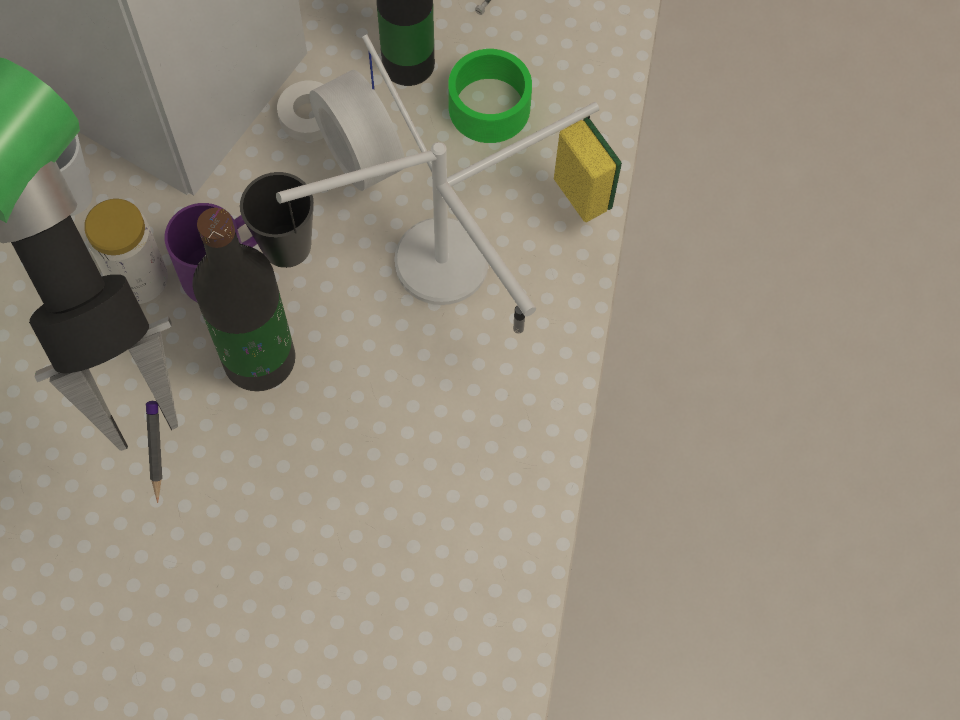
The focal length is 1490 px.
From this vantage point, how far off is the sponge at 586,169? around 1.46 meters
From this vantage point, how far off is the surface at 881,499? around 2.34 meters
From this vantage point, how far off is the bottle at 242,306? around 1.36 meters
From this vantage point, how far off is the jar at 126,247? around 1.46 meters
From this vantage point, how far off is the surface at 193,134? around 1.54 meters
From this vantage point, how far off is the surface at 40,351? around 1.55 meters
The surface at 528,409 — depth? around 1.53 meters
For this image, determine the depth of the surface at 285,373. around 1.53 meters
